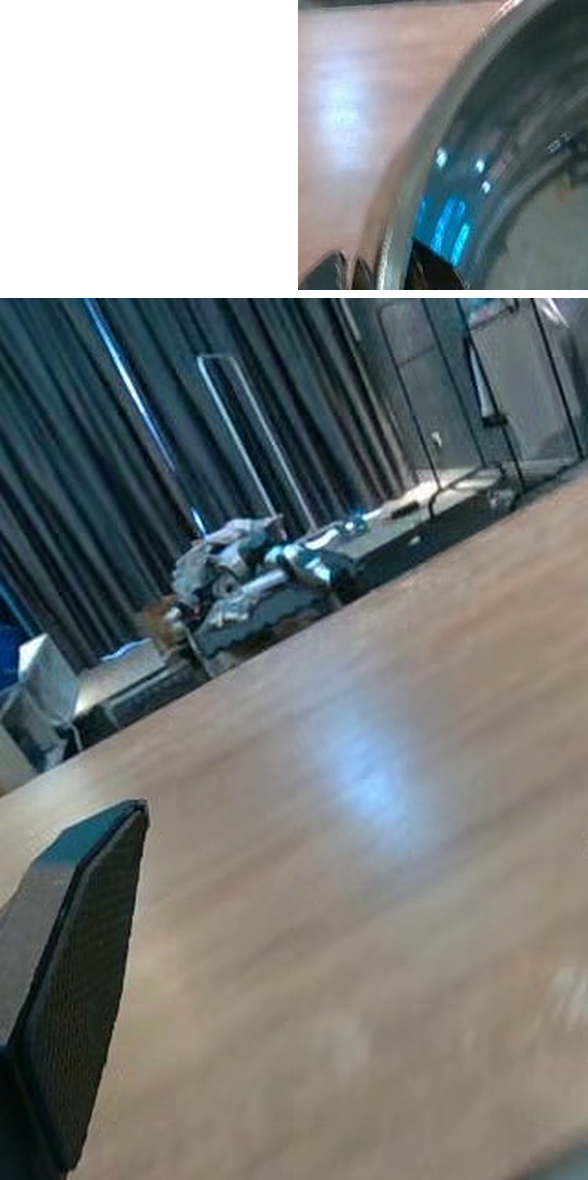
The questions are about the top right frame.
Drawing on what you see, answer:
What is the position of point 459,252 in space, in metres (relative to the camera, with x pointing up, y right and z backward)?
(-0.021, 0.003, -0.121)

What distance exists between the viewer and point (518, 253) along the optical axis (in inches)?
5.12

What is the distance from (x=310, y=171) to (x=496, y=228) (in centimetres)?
26.8

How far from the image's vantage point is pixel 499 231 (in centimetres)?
12.9

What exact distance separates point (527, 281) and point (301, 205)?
9.44 inches

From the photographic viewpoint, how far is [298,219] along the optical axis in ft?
1.10

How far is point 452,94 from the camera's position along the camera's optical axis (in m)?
0.09

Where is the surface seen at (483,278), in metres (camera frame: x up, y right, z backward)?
(-0.027, 0.008, -0.126)

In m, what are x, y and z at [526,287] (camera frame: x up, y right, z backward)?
(-0.029, 0.017, -0.128)

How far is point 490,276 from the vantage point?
126 millimetres

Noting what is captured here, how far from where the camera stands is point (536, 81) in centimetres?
12.5

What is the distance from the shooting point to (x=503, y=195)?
130mm

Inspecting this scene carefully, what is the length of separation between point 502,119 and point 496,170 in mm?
11

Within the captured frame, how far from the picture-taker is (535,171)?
0.14 meters

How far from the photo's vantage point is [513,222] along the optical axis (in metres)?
0.13
